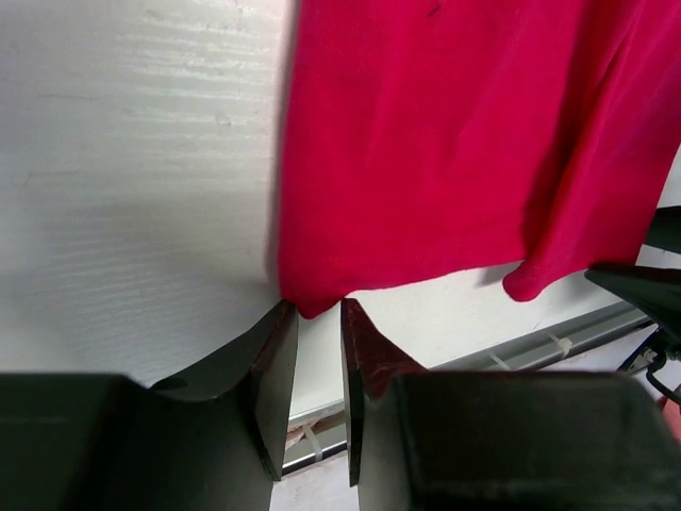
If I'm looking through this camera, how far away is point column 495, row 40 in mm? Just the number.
121
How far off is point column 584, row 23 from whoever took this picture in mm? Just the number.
137
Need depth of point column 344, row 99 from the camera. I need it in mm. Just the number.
110
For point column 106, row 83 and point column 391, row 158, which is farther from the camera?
point column 391, row 158
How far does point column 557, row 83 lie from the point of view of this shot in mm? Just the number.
147
